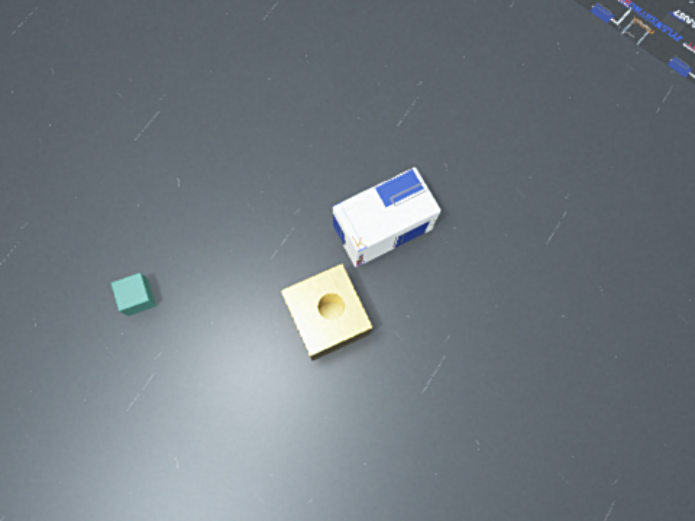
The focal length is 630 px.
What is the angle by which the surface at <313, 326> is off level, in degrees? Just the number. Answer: 0
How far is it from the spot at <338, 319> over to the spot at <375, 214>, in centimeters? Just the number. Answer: 10.4
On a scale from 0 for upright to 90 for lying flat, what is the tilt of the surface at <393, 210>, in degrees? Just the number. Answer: 90
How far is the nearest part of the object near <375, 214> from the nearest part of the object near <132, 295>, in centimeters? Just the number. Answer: 19.5
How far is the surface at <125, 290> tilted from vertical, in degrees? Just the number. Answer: 90
